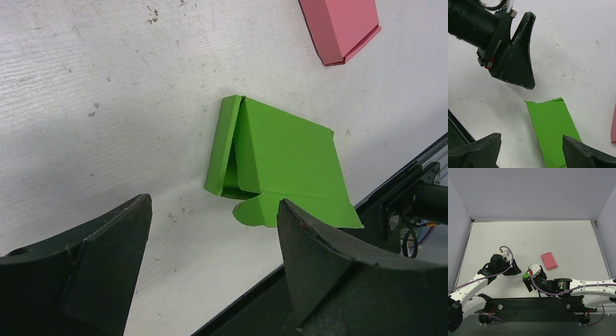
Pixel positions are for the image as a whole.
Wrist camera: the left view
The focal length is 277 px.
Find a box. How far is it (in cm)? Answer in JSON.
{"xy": [287, 165], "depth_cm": 21.5}
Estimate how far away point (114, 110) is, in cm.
18.8
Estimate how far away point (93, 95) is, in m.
0.179
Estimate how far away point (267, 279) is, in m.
0.301
